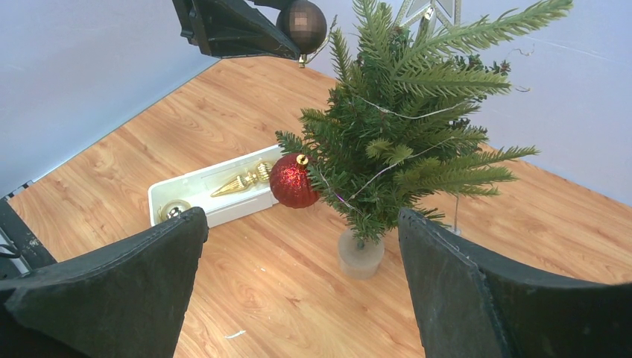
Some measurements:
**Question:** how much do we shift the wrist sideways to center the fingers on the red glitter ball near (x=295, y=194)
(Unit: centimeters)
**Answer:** left 1.1 cm

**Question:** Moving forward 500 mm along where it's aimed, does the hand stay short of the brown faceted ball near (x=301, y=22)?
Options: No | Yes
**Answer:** No

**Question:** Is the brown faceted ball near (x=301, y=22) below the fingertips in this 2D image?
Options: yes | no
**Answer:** no

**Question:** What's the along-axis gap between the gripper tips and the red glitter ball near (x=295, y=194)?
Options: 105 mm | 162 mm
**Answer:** 105 mm

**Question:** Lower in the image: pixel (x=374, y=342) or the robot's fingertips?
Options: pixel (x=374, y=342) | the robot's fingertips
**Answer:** pixel (x=374, y=342)

